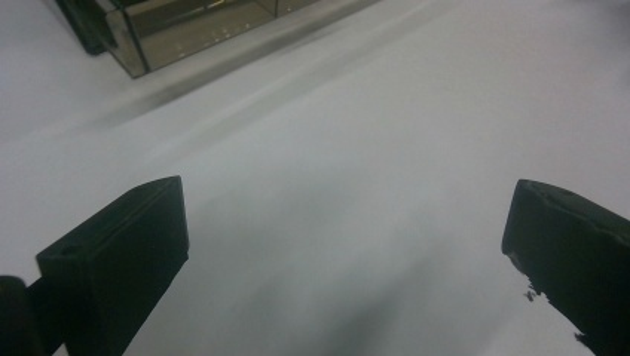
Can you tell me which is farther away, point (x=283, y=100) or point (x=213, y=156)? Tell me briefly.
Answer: Between point (x=213, y=156) and point (x=283, y=100), the one that lies farther from the camera is point (x=283, y=100).
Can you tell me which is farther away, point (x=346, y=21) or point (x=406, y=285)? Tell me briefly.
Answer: Between point (x=406, y=285) and point (x=346, y=21), the one that lies farther from the camera is point (x=346, y=21).
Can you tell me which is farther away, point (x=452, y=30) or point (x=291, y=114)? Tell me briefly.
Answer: Between point (x=291, y=114) and point (x=452, y=30), the one that lies farther from the camera is point (x=452, y=30).
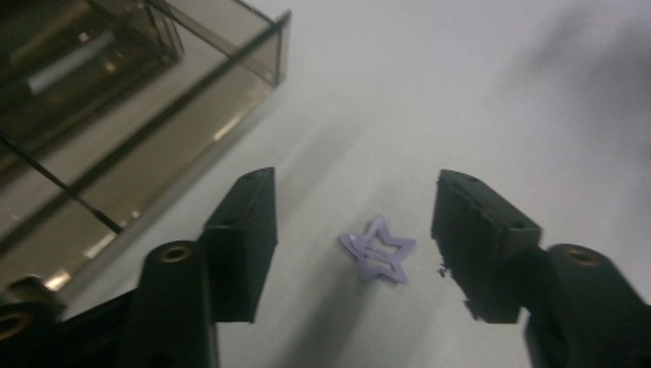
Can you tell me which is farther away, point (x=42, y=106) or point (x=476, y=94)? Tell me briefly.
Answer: Between point (x=476, y=94) and point (x=42, y=106), the one that lies farther from the camera is point (x=476, y=94).
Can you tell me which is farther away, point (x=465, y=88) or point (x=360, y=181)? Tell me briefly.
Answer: Between point (x=360, y=181) and point (x=465, y=88), the one that lies farther from the camera is point (x=465, y=88).
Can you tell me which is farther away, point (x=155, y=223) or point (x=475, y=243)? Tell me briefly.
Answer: Between point (x=475, y=243) and point (x=155, y=223), the one that lies farther from the camera is point (x=155, y=223).
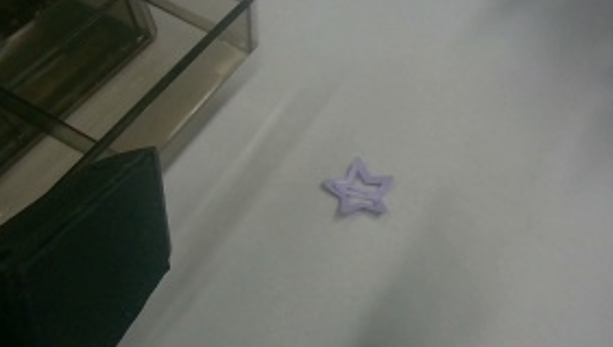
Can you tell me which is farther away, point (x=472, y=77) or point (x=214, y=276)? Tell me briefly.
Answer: Between point (x=214, y=276) and point (x=472, y=77), the one that lies farther from the camera is point (x=472, y=77).
